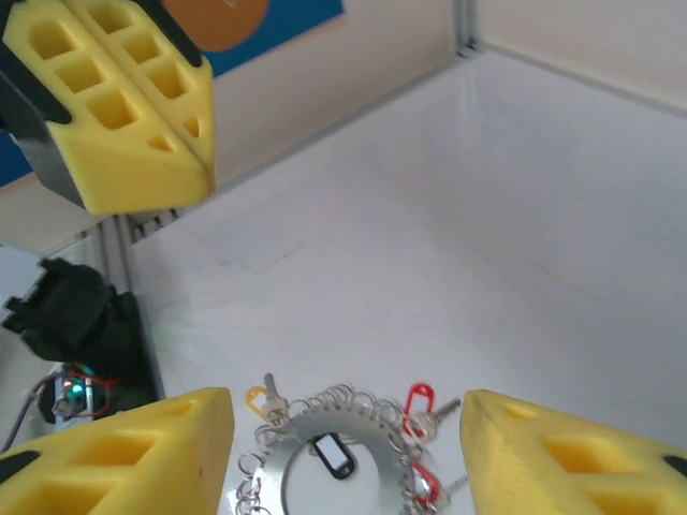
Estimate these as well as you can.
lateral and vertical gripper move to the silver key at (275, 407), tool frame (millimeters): left 69; down 247
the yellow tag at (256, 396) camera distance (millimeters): 431
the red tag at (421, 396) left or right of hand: right
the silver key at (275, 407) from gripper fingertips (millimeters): 349
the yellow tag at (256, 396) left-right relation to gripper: left
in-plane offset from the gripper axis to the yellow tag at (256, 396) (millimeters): left 91; down 248
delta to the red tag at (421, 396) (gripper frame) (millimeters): right 70; down 216; forward 220
